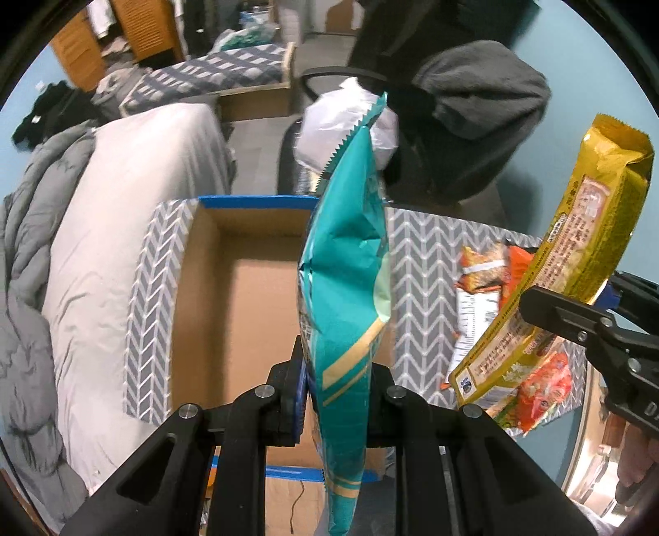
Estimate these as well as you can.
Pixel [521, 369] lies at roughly 11 cm from the camera.
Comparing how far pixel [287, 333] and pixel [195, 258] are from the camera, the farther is pixel [287, 333].
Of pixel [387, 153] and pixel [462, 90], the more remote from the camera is pixel [387, 153].
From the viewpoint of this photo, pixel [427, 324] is 33 cm away.
